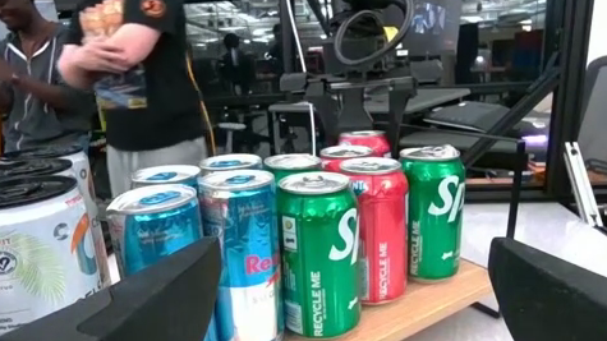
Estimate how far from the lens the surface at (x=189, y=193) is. 25.9 centimeters
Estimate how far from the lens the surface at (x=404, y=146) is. 104.3 centimeters
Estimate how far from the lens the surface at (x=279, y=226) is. 29.5 centimeters
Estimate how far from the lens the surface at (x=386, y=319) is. 34.0 centimeters
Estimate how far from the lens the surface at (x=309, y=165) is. 36.0 centimeters
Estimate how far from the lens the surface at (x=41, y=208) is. 18.9 centimeters
